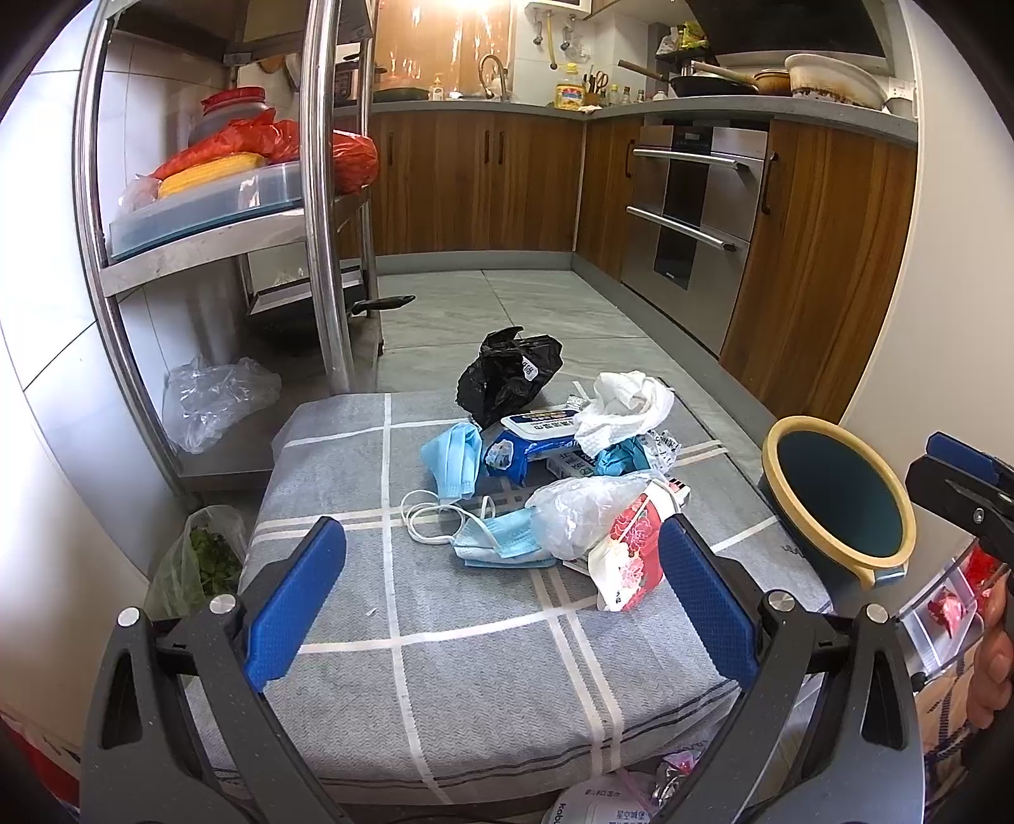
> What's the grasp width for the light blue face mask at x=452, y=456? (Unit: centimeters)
4.8 cm.
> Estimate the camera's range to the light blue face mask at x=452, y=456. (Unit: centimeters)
33.0 cm.
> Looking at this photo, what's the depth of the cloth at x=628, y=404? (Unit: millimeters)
324 mm.
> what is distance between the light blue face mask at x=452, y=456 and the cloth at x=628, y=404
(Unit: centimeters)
15.8 cm.
